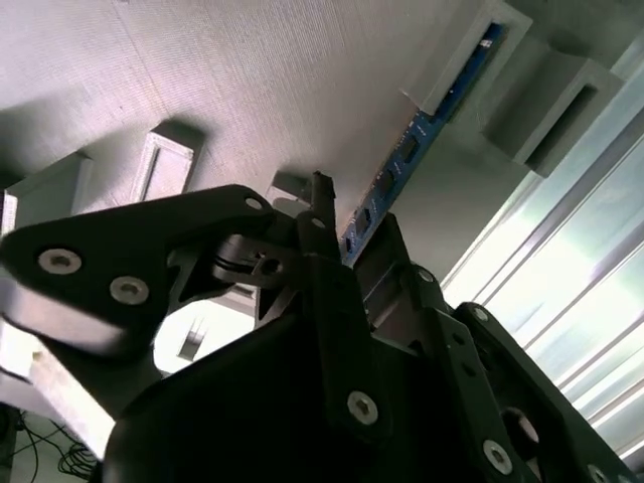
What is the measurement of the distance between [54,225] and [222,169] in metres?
0.089

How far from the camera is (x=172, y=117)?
14.8 centimetres

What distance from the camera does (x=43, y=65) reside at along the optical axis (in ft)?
0.457

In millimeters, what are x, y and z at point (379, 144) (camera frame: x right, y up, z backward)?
(23, 36, -153)

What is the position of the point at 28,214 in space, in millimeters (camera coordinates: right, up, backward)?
(-100, 8, -135)

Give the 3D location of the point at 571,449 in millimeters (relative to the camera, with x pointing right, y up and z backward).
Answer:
(51, -43, -80)

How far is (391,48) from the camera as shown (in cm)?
13.6

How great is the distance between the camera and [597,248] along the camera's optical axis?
0.182 metres

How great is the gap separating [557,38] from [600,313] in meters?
0.141

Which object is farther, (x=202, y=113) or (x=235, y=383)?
(x=202, y=113)

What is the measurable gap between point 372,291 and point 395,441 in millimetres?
63

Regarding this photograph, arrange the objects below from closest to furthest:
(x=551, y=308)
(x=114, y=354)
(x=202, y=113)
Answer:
(x=114, y=354), (x=202, y=113), (x=551, y=308)

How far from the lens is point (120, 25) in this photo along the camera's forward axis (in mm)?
132

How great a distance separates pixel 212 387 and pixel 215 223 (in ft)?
0.141

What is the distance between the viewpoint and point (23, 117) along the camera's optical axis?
0.489 ft

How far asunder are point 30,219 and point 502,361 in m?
0.157

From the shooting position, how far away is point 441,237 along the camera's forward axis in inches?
6.81

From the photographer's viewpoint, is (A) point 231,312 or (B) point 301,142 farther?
(A) point 231,312

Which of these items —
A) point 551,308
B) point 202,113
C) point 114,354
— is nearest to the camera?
point 114,354

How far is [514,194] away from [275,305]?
0.396ft

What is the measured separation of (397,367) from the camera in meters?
0.084

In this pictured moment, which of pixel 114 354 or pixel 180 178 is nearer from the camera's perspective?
pixel 114 354

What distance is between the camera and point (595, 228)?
0.177 metres
